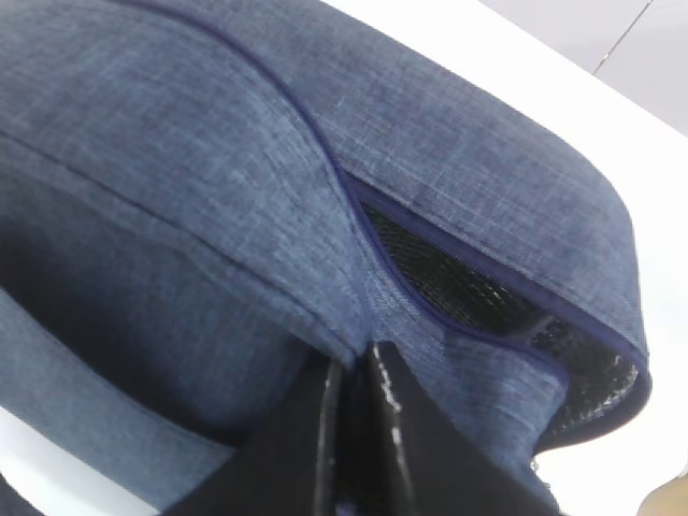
Query: how far the spot at pixel [271, 431] from the spot at pixel [479, 477]
Answer in centimetres. No need to be exact. Answer in JSON.
Result: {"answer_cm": 3}
Query: Next, the distance between the spot at pixel [384, 381] and the spot at pixel [232, 484]. Answer in centimetres. No need to be exact. Answer in JSON.
Result: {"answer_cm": 4}
Query: Judge whether the spot at pixel [479, 477] lies more than 3cm away from the camera. Answer in JSON.
Result: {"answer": true}
Query: From where the camera stands, is the spot at pixel [384, 381] or the spot at pixel [429, 498] closer? Answer in JSON.
Result: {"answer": "spot at pixel [429, 498]"}
Query: What's the range from the camera to the spot at pixel [271, 431]? Answer in centimetres. No need to be exact. Answer in JSON.
Result: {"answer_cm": 8}
